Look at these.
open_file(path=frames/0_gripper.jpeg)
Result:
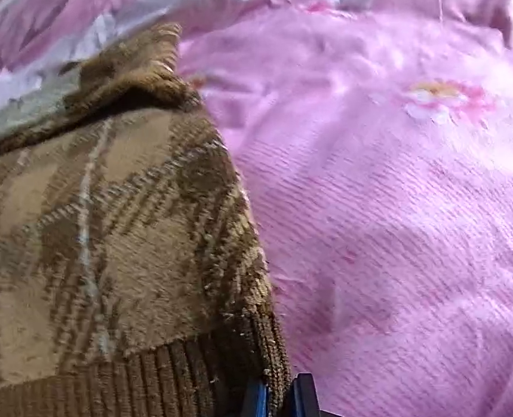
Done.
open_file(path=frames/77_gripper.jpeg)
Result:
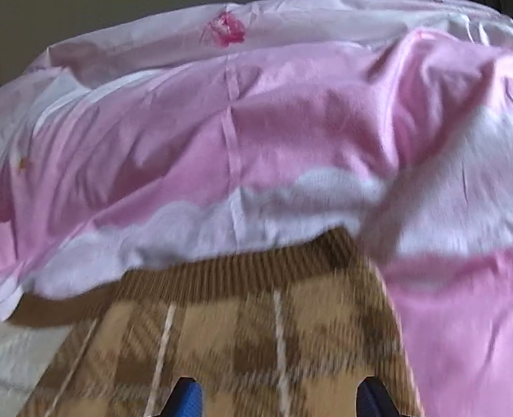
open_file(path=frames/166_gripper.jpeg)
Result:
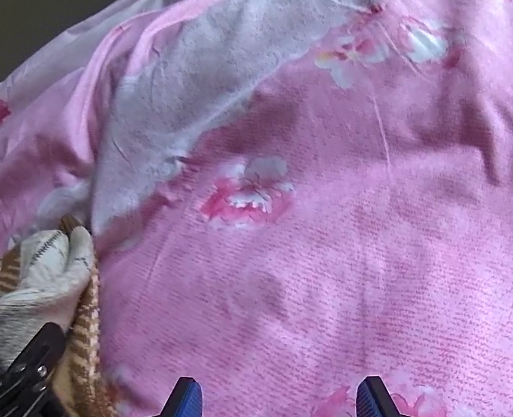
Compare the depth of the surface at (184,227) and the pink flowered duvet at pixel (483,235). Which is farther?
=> the surface at (184,227)
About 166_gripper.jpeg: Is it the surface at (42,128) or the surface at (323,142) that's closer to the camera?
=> the surface at (323,142)
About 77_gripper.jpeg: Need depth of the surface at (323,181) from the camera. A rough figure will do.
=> around 33 cm
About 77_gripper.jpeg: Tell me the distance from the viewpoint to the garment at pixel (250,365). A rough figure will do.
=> around 21 cm
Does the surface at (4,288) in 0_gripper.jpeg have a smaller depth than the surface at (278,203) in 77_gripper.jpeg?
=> yes
